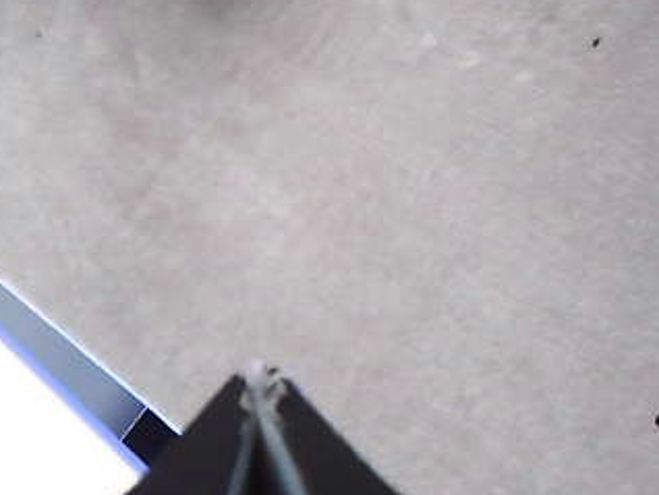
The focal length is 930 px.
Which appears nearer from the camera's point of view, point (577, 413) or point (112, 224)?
point (577, 413)

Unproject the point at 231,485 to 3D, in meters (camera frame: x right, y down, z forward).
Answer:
(-0.010, 0.025, 0.097)

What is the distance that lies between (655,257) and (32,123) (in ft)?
1.04

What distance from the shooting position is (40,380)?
45.6cm

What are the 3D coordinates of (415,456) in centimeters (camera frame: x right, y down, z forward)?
(3.6, 8.9, 40.5)

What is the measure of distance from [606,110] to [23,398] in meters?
0.31

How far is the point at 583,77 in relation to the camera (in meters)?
0.42

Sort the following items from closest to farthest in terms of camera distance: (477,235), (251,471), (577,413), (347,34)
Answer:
1. (251,471)
2. (577,413)
3. (477,235)
4. (347,34)

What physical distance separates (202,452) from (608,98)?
0.36 meters

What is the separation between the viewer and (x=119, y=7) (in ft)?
1.63

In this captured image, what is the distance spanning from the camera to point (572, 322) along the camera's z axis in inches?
15.83

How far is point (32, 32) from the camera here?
0.51 meters

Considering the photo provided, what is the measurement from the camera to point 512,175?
1.387 feet

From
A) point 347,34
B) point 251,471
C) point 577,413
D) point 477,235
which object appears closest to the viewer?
point 251,471

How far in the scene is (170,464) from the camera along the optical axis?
100 mm

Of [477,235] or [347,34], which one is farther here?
[347,34]

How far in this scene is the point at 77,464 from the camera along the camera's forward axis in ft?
1.45

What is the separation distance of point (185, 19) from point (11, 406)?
0.712ft

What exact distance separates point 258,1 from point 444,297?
0.598ft

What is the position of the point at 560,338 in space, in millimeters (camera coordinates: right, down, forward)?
(97, 38, 402)

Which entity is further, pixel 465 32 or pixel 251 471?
pixel 465 32

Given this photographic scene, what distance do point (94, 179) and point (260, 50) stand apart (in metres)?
0.11

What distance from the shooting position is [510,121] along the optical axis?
1.406 feet
